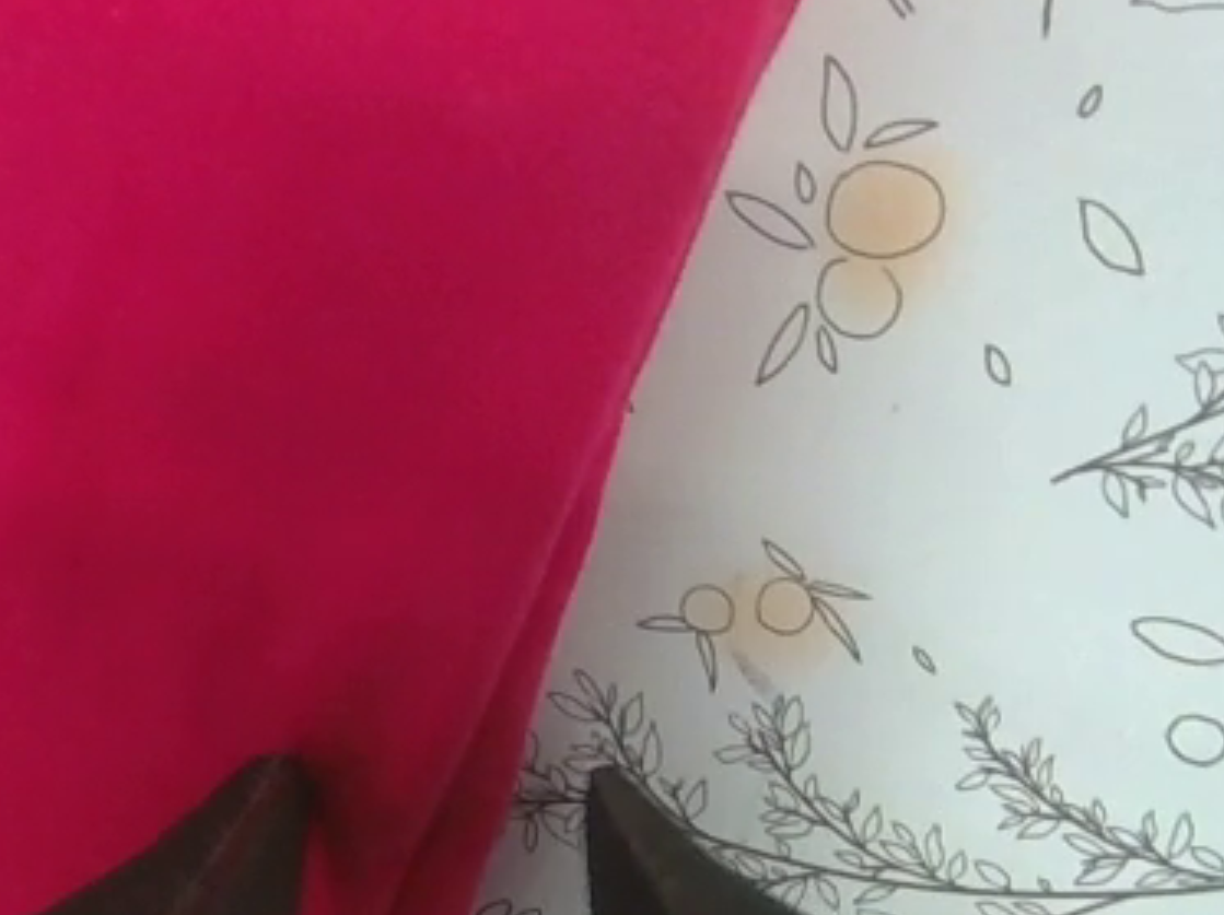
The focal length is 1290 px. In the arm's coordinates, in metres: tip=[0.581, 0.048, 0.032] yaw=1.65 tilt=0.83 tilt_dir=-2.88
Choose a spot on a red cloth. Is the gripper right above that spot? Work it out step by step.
Red cloth: pixel (47, 296)
Where the gripper would land: (443, 782)
Offset right in the image: about -0.048 m
Offset up in the image: about 0.058 m
Image right, in the arm's axes = (cos(yaw), sin(yaw)) = (cos(1.65), sin(1.65)) = (-0.079, 0.997)
Image up, in the arm's axes = (-sin(yaw), cos(yaw)) = (-0.997, -0.079)
Move = offset right * image right + offset up * image up = -0.048 * (-0.079, 0.997) + 0.058 * (-0.997, -0.079) = (-0.054, -0.052) m
Target = tip + move = (0.581, 0.048) + (-0.054, -0.052) = (0.527, -0.004) m
Distance to move = sqrt((-0.054)^2 + (-0.052)^2) = 0.075 m
Lined up (within 0.02 m)? 0.075 >= 0.02, so no
